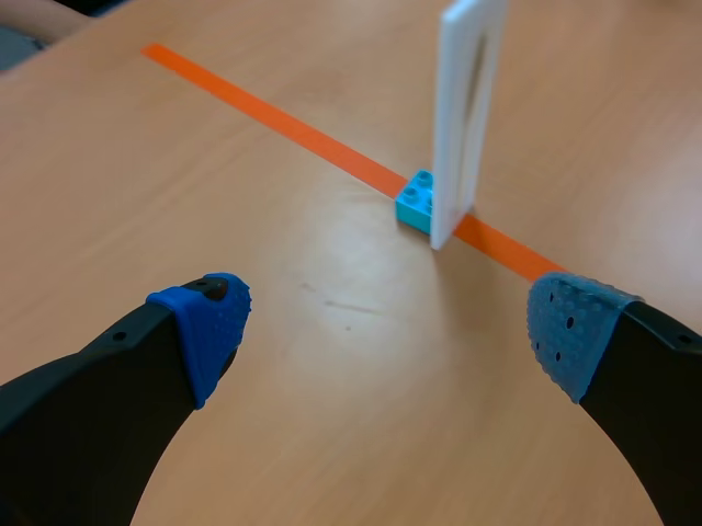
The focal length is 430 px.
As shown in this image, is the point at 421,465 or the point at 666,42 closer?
the point at 421,465

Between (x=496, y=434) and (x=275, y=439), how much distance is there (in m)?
0.111

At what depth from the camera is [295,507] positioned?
0.204m

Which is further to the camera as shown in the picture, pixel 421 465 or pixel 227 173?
pixel 227 173

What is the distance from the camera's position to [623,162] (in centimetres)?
28.9

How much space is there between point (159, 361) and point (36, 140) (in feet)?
1.215

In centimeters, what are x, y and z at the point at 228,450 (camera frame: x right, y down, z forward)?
(-6.5, 9.2, 22.0)

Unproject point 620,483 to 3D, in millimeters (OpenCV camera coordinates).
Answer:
(123, 98, 197)

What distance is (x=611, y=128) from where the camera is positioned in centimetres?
30.4

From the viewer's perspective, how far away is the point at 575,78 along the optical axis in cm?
33.3

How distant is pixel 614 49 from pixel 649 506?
1.097 feet

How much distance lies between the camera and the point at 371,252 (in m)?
0.271

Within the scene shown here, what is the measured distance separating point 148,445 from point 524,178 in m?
0.275

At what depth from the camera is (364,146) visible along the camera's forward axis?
0.317 metres

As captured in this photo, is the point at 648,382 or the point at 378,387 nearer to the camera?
the point at 648,382

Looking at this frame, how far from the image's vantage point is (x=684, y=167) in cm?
28.2

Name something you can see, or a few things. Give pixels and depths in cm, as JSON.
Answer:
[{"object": "card", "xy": [466, 111], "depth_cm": 20.3}]

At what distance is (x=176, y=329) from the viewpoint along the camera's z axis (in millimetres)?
93
